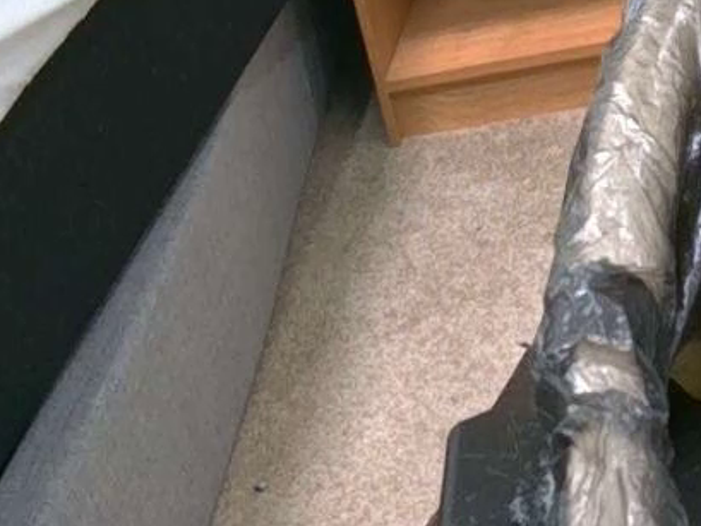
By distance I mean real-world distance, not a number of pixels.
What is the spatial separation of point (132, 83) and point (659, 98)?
0.600m

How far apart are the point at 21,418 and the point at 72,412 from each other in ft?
0.113

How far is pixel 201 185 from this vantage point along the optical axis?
746 mm

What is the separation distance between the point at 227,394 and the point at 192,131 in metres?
0.174

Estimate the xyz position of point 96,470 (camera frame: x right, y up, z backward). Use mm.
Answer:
(-166, -106, -606)

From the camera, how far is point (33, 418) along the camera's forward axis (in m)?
0.581

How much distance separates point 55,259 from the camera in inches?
23.89

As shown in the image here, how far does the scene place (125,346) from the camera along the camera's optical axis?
2.099 ft

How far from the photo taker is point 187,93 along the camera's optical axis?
2.408ft

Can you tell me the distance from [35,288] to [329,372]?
0.959ft

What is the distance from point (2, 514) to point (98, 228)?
0.162 meters

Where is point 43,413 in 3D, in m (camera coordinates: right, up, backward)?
(-0.195, -0.076, -0.596)

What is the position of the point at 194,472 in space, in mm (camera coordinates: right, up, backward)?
(-122, -129, -717)

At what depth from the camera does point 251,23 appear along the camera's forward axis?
82.2 centimetres

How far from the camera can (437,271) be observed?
0.847 m

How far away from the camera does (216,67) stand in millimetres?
771

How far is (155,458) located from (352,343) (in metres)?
0.221

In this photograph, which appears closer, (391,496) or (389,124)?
(391,496)

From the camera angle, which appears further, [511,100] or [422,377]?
[511,100]

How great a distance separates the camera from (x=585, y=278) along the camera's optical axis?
4.33 inches
